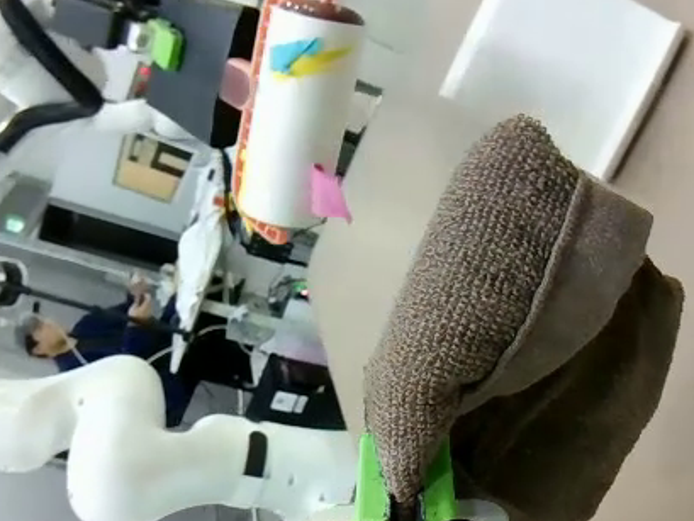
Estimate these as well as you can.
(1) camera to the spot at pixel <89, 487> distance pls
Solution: about 55.9 cm
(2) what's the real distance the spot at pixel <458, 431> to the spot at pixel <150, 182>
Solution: about 292.1 cm
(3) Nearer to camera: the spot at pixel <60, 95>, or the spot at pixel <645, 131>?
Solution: the spot at pixel <645, 131>
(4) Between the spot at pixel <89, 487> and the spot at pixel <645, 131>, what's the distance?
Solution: about 57.8 cm
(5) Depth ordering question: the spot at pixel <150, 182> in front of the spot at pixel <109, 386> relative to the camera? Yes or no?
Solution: no
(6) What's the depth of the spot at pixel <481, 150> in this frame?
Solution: about 12.7 cm
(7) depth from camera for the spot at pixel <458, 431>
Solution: about 14.1 cm
